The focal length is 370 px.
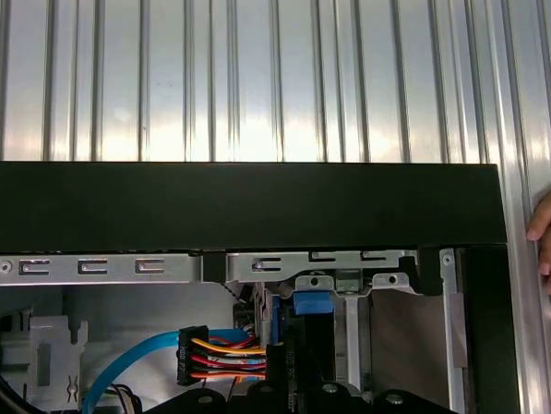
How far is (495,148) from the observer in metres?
0.354

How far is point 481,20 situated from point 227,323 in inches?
15.08

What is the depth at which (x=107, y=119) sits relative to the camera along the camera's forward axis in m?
0.318

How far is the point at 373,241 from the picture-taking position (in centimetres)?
15.1

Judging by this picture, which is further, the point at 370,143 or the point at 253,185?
the point at 370,143

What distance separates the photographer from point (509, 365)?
150mm

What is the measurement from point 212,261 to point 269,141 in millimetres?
203

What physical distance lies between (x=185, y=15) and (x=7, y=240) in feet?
0.907

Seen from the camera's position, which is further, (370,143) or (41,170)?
(370,143)

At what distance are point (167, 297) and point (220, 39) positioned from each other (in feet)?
0.775

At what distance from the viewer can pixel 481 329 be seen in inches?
5.96

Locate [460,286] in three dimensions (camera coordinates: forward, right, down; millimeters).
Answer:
(158, 80, 35)

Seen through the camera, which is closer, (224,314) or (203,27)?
(224,314)

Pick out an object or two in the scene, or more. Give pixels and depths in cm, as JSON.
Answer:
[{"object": "disk", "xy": [293, 345], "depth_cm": 15.5}]

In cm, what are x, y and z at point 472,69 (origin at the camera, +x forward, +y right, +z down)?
(36.1, 19.4, -13.6)

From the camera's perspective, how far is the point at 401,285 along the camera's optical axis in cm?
16.5

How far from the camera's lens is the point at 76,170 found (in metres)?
0.141

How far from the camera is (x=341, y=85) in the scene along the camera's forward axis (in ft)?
1.132
